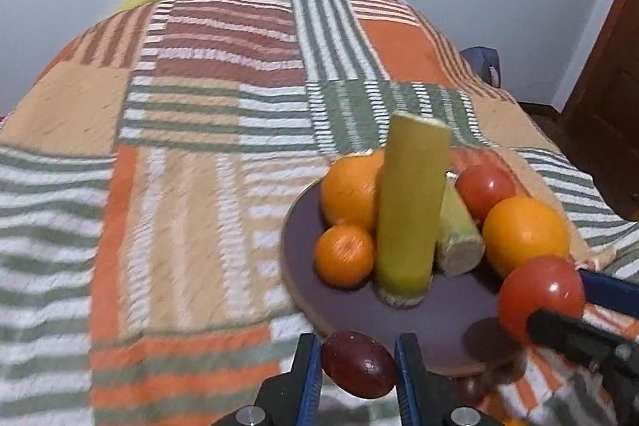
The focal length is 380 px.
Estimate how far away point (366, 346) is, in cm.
11.7
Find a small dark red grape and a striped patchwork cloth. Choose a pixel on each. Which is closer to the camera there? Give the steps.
Small dark red grape: at (357, 362), depth ≈ 11.3 cm
Striped patchwork cloth: at (90, 290), depth ≈ 19.5 cm
Comparison: 11.3 < 19.5
Answer: small dark red grape
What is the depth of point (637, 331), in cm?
24.5
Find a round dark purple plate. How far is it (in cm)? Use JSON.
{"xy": [462, 340], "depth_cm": 21.7}
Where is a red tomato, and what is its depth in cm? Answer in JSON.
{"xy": [547, 282], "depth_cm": 15.7}
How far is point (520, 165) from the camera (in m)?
0.379
